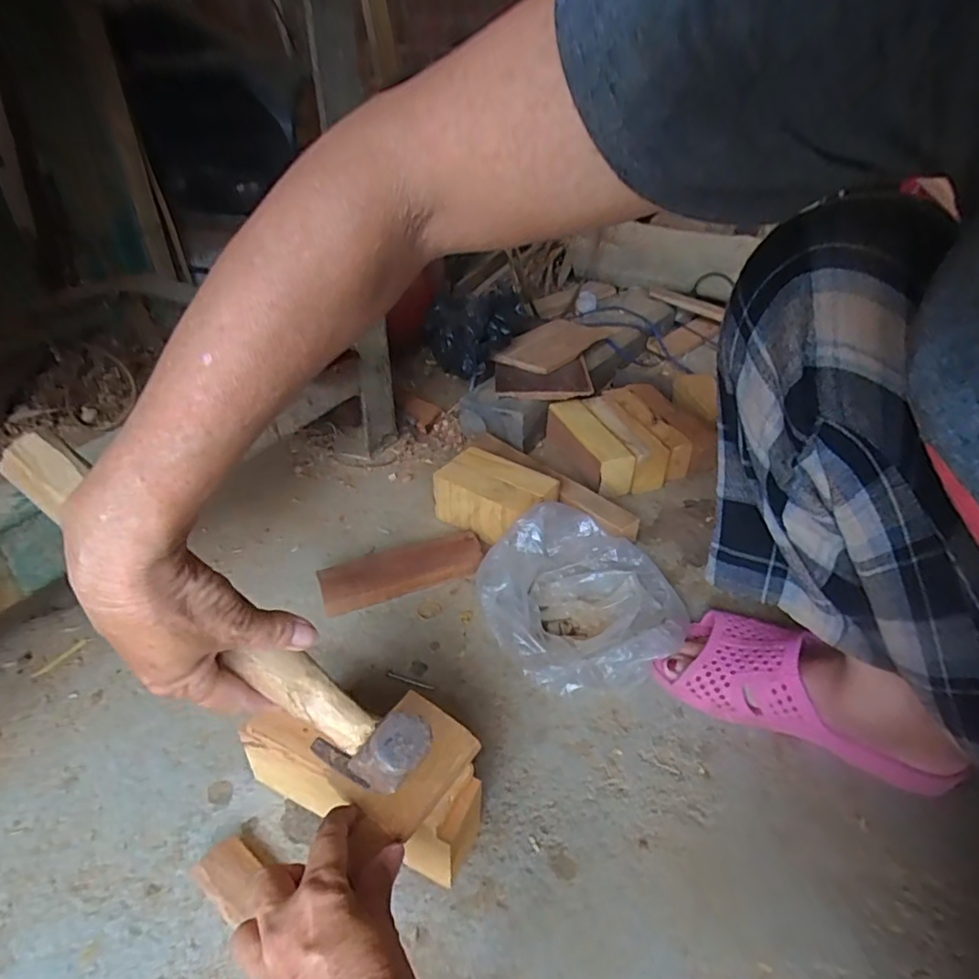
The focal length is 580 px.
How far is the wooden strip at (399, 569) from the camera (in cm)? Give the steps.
Edge pixels: (322, 595), (481, 544)
Real span ≈ 18.6 cm
Apparent span = √((481 - 322)² + (595 - 544)²) = 167 px
Depth = focal length · real span / apparent span = 580 · 18.6 / 167 = 64.6 cm
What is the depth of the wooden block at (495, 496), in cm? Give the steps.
Edge pixels: (455, 457), (558, 500)
Real span ≈ 13.7 cm
Apparent span = √((558 - 455)² + (500 - 457)²) = 112 px
Depth = focal length · real span / apparent span = 580 · 13.7 / 112 = 70.9 cm
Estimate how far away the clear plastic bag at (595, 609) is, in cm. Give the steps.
Edge pixels: (514, 525), (643, 679)
Real span ≈ 20.5 cm
Apparent span = √((643 - 514)² + (679 - 525)²) = 201 px
Depth = focal length · real span / apparent span = 580 · 20.5 / 201 = 59.2 cm
